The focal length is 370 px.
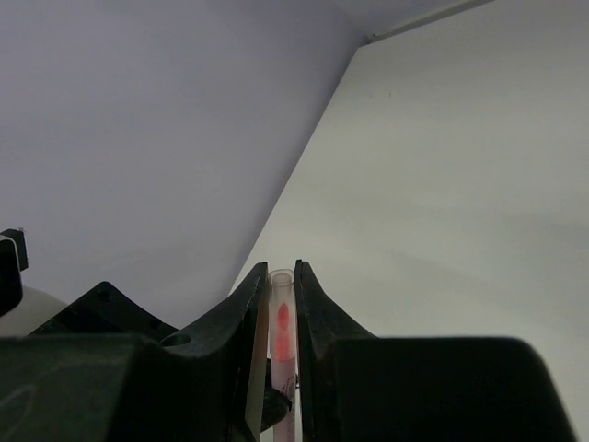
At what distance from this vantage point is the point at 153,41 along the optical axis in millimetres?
584

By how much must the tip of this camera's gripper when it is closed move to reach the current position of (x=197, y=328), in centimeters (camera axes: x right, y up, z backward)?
(-1.7, -0.5, 6.6)

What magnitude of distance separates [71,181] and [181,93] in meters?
0.231

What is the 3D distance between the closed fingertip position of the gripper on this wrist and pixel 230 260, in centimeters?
59.7

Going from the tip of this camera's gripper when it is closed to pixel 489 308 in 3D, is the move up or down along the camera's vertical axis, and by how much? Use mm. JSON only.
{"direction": "down", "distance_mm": 55}

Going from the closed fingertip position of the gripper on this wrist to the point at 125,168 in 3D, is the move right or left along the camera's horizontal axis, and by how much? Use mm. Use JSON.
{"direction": "left", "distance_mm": 282}

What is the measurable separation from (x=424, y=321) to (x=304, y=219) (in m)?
0.295

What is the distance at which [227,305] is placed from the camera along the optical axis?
0.324 feet

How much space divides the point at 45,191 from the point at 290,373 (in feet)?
1.885

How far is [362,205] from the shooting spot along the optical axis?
51.2 centimetres

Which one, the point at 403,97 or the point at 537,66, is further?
the point at 403,97

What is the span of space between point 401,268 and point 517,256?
0.122 meters

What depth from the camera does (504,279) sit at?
318mm

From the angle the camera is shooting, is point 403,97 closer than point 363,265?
No

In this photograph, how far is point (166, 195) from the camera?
648 mm

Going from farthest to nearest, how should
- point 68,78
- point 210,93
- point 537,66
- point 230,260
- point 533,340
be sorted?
point 230,260 > point 210,93 > point 68,78 > point 537,66 > point 533,340

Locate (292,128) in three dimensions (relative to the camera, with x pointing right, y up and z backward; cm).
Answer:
(-0.8, 18.9, -72.3)

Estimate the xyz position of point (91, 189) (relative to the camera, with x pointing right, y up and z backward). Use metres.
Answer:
(-0.337, 0.057, -0.594)

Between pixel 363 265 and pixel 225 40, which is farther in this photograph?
pixel 225 40

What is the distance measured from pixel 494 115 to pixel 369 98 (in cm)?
25.5

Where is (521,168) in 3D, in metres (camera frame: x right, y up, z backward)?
(0.219, 0.053, -0.351)

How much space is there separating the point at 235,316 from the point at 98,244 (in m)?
0.619

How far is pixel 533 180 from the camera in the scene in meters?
0.338

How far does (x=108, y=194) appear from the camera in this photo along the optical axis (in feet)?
1.989

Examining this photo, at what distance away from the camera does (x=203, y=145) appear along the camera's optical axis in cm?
65.6

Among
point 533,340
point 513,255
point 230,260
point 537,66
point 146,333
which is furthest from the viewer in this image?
point 230,260

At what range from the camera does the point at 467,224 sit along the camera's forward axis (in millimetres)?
370
